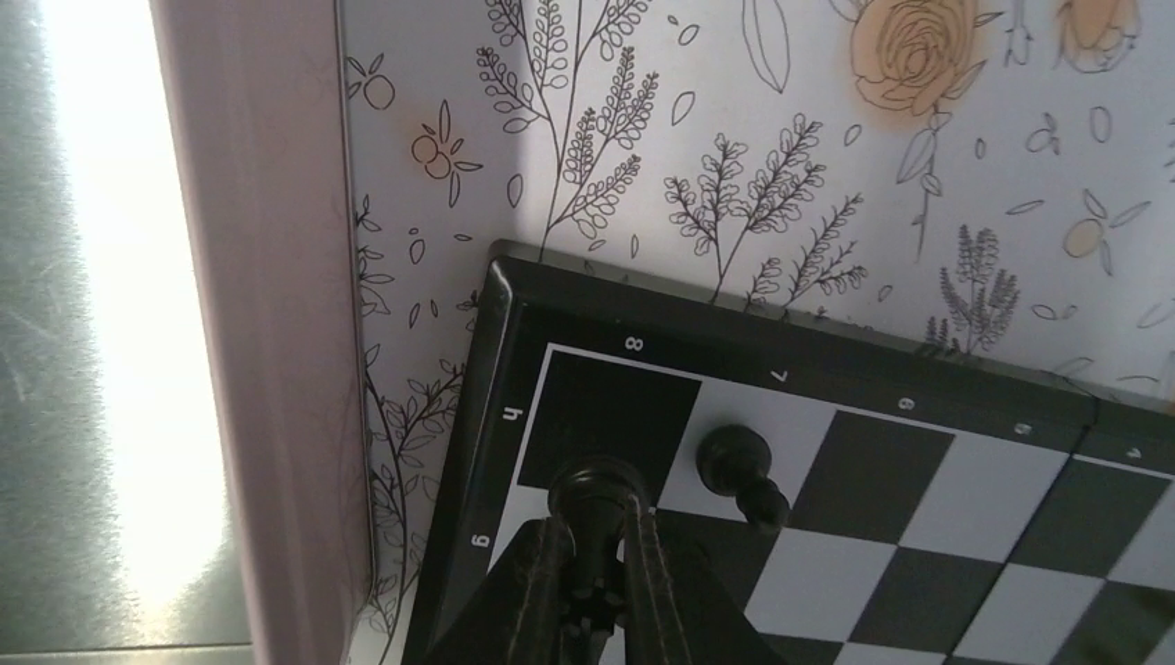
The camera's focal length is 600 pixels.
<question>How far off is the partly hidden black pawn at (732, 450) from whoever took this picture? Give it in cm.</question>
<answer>~12.2 centimeters</answer>
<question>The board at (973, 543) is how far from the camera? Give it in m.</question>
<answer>~0.147 meters</answer>
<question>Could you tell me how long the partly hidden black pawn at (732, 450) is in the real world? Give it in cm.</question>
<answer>~2.3 centimeters</answer>
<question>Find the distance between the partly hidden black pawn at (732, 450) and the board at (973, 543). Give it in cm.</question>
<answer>~7.6 centimeters</answer>
